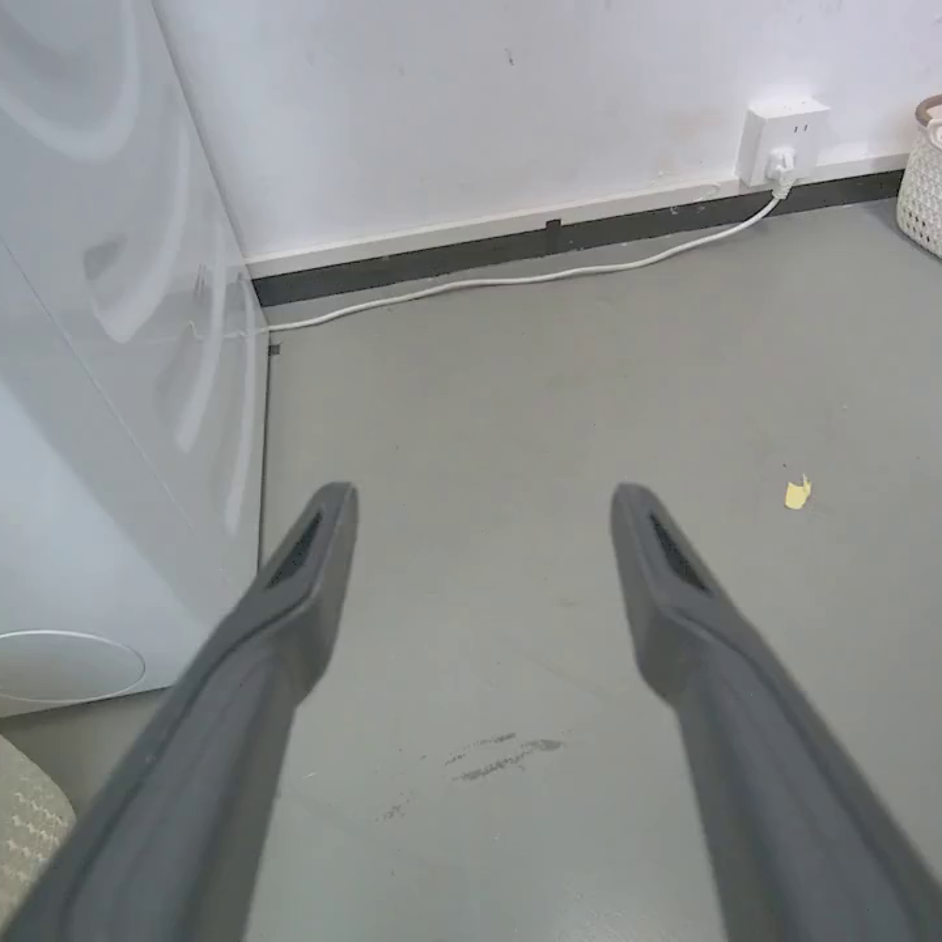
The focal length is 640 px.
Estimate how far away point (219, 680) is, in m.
0.073
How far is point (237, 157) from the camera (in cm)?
72.1
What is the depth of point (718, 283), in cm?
82.0
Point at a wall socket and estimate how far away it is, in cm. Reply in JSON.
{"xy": [786, 122], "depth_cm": 77.9}
